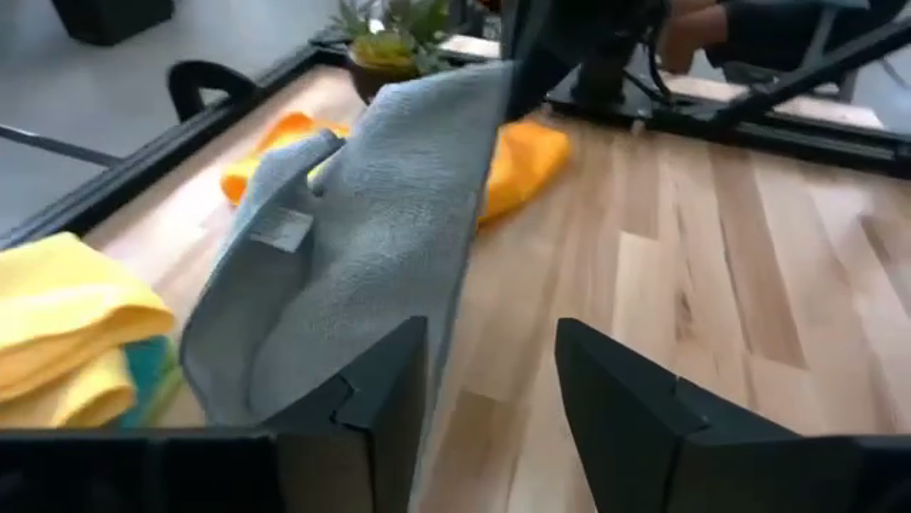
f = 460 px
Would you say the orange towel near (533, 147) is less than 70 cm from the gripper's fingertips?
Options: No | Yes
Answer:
Yes
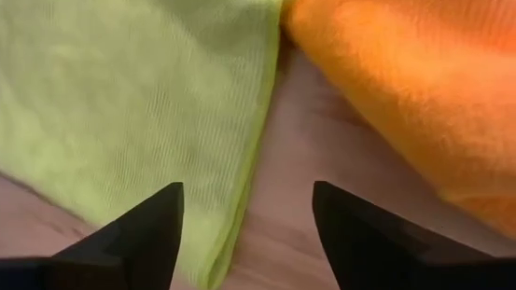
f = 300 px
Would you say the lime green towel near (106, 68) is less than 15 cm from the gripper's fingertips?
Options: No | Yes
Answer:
Yes
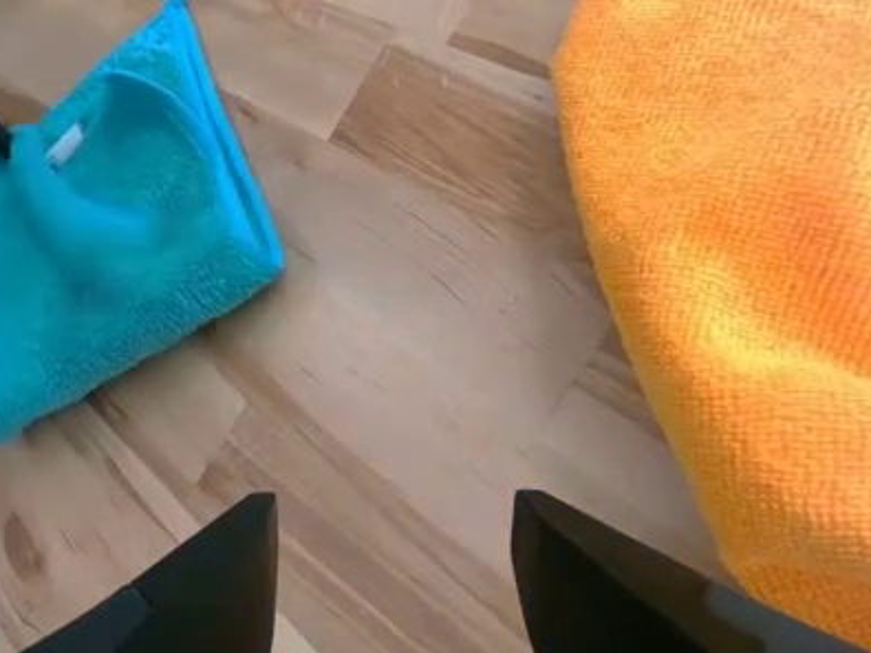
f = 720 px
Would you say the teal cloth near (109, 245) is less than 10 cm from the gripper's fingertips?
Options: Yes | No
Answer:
No
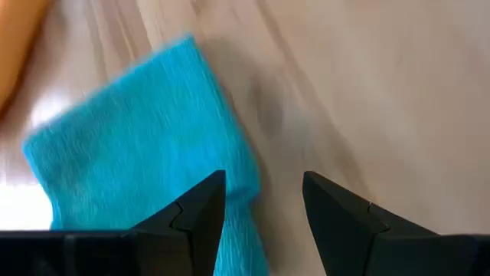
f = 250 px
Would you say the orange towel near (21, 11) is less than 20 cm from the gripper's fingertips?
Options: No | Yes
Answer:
No
